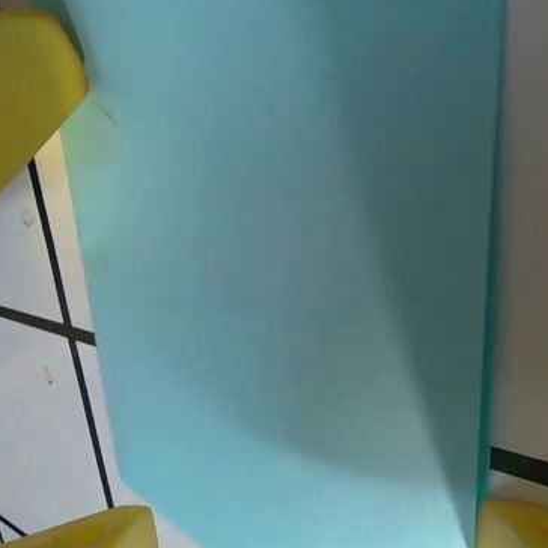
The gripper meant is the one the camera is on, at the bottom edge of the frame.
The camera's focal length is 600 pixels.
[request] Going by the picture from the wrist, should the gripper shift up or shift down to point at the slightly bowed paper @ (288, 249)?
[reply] up
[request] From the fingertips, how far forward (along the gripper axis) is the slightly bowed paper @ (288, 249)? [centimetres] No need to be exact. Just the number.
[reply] 3
